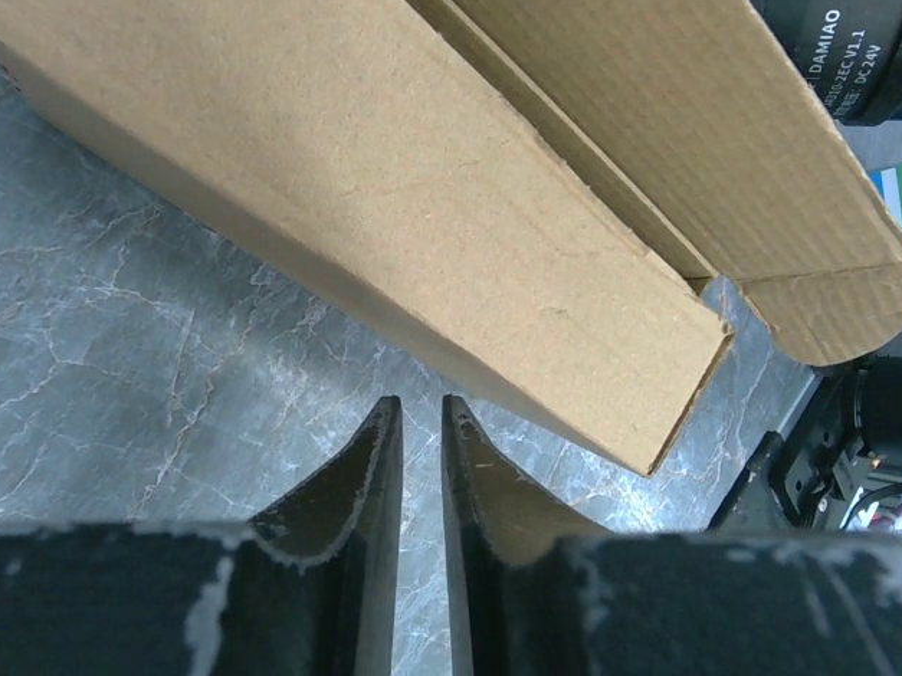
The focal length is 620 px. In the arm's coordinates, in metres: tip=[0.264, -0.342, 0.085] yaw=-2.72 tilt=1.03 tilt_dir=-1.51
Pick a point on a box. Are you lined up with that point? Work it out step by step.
Box: pixel (501, 157)
Going straight down, the gripper lands at: (313, 396)
Error right in the picture: about 0.007 m
Error up in the picture: about 0.056 m
Picture right, in the arm's axes = (cos(yaw), sin(yaw)) = (cos(-2.72), sin(-2.72)) = (-0.912, -0.409)
Picture up, in the arm's axes = (-sin(yaw), cos(yaw)) = (0.409, -0.912)
Move = error right * picture right + error up * picture up = 0.007 * (-0.912, -0.409) + 0.056 * (0.409, -0.912) = (0.017, -0.054) m
Target = tip + move = (0.264, -0.342) + (0.017, -0.054) = (0.281, -0.396) m
Distance to move = sqrt(0.017^2 + (-0.054)^2) = 0.057 m
Lined up (within 0.02 m)? 0.057 >= 0.02, so no
